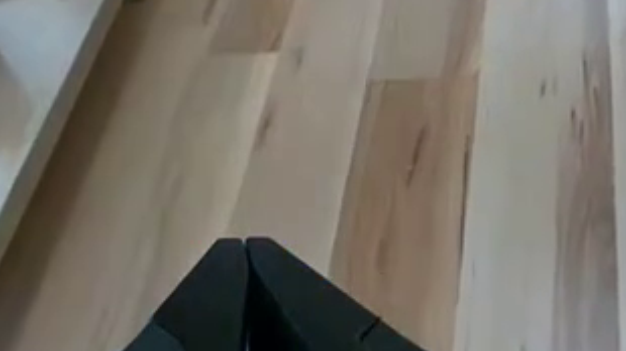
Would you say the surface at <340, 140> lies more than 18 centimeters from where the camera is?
yes

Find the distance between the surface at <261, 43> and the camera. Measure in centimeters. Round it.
31

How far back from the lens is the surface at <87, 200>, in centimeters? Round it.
29

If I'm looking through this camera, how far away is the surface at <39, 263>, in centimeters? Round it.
27

